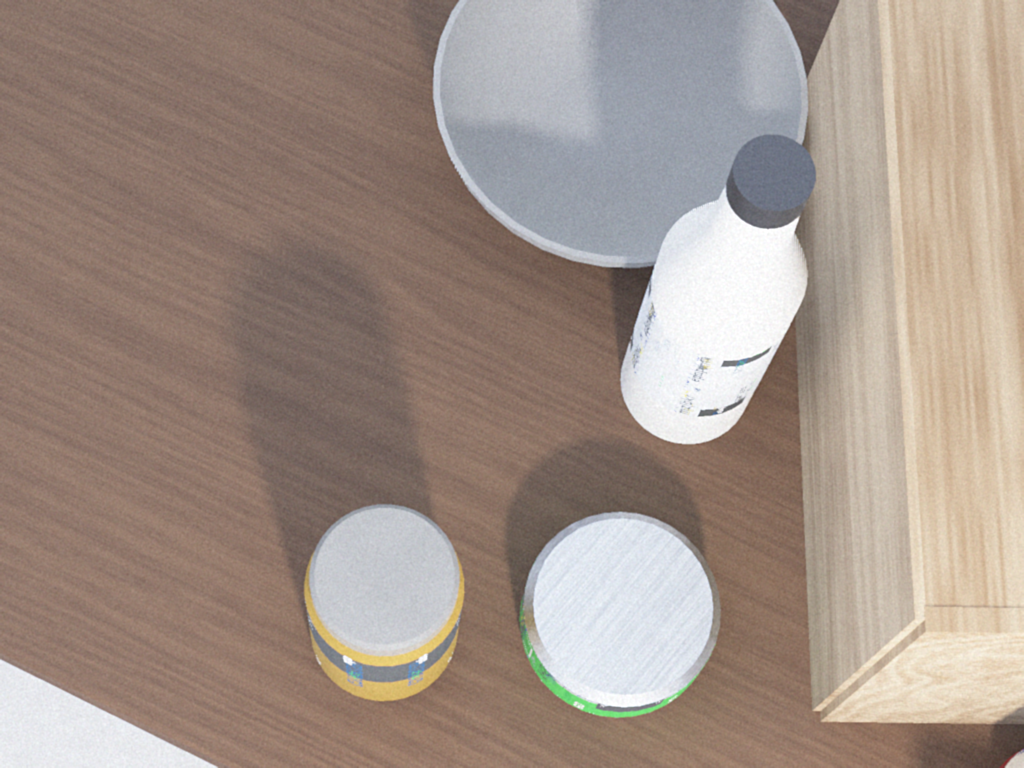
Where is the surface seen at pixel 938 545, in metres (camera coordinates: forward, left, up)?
(0.751, -0.153, -0.058)

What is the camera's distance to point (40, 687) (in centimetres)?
158.6

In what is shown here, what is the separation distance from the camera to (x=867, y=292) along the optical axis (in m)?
0.828

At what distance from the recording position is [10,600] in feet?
2.994

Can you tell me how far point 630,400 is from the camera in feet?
3.112

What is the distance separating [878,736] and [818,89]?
28.8 centimetres

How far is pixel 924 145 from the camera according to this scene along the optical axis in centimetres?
80.2

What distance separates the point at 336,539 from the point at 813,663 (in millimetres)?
231

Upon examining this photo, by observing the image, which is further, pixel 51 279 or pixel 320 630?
pixel 51 279

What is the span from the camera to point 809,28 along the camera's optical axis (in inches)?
40.46

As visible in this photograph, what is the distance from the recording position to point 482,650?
918 mm

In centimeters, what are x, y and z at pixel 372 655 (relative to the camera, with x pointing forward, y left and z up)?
(82.7, 5.5, -10.8)

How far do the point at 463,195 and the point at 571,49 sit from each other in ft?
0.300

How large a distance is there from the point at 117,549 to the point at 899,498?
0.354m

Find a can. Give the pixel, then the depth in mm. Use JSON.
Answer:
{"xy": [619, 614], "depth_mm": 891}

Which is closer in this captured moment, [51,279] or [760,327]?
[760,327]

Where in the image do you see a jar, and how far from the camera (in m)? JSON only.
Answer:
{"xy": [384, 602], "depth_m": 0.817}

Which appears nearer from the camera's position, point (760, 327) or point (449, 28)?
point (760, 327)

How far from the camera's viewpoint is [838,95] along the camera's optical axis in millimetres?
892
